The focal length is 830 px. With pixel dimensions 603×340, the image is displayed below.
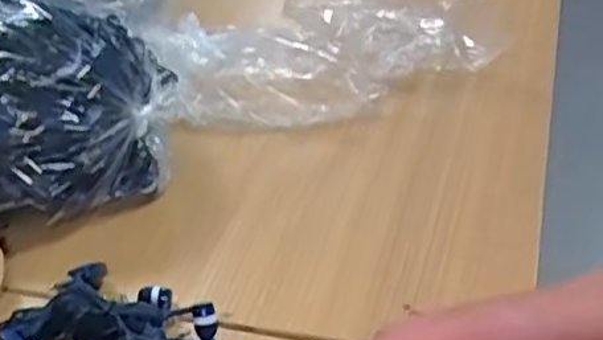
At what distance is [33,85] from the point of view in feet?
1.595

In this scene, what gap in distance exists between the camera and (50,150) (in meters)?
0.492

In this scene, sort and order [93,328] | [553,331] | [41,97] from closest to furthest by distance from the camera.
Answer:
[553,331] < [93,328] < [41,97]

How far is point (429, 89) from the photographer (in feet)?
2.135

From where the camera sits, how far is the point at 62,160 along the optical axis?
1.621 feet

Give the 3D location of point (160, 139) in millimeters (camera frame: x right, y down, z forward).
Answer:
(-92, -20, 534)

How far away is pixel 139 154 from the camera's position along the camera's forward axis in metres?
0.526

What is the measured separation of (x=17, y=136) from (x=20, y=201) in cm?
4.0

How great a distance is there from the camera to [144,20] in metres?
0.619

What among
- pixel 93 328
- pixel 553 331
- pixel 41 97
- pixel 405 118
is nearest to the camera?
pixel 553 331

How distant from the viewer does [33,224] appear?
51.6cm

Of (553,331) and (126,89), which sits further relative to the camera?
(126,89)

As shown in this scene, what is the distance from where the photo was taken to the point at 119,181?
525 millimetres

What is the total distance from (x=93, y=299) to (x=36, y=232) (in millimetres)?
125

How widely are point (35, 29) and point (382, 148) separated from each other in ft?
0.871

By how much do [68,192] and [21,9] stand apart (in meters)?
0.120

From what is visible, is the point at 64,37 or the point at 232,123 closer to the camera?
the point at 64,37

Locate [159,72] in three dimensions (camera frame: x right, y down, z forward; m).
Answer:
(-0.095, -0.066, 0.549)

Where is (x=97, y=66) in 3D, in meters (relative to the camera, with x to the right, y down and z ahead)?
(-0.124, -0.063, 0.497)

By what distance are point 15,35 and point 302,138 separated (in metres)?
0.219

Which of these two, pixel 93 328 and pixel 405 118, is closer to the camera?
pixel 93 328

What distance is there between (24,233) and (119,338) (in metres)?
0.141

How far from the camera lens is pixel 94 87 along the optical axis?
19.58 inches
